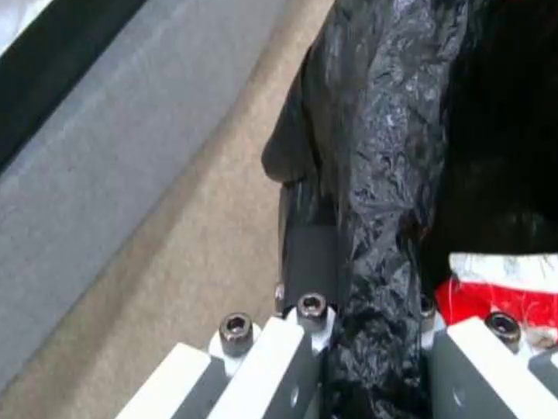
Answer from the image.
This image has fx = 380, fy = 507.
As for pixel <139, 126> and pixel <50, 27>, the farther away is pixel <139, 126>.
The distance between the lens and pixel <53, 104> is 35.1 cm.
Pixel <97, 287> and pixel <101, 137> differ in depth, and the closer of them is pixel <101, 137>.
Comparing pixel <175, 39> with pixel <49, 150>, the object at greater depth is pixel <175, 39>.
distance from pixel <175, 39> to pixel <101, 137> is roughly 11.2 cm
